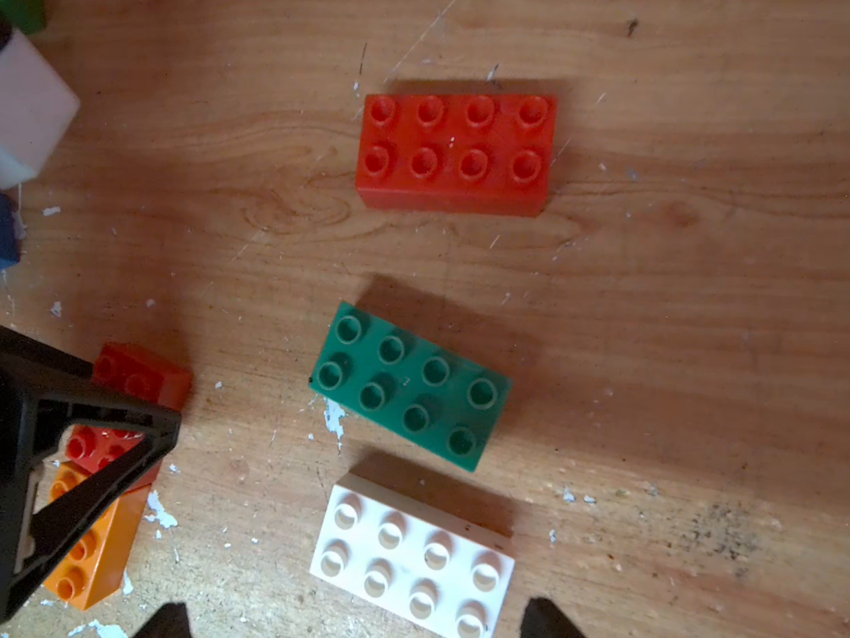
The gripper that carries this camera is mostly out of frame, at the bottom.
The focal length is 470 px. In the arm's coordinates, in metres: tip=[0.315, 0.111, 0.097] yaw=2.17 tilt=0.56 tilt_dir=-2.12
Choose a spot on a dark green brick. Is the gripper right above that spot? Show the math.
Dark green brick: pixel (387, 373)
Going straight down, the gripper lands at: (408, 534)
Error right in the image ≈ -0.007 m
Error up in the image ≈ 0.050 m
Image right, in the arm's axes = (cos(yaw), sin(yaw)) = (cos(2.17), sin(2.17)) = (-0.564, 0.826)
Image up, in the arm's axes = (-sin(yaw), cos(yaw)) = (-0.826, -0.564)
Move = error right × image right + error up × image up = -0.007 × (-0.564, 0.826) + 0.050 × (-0.826, -0.564) = (-0.037, -0.034) m
New position = tip + move = (0.315, 0.111) + (-0.037, -0.034) = (0.278, 0.077) m
Distance to move = √((-0.037)² + (-0.034)²) = 0.050 m
Lined up (within 0.02 m)? 0.050 ≥ 0.02, so no
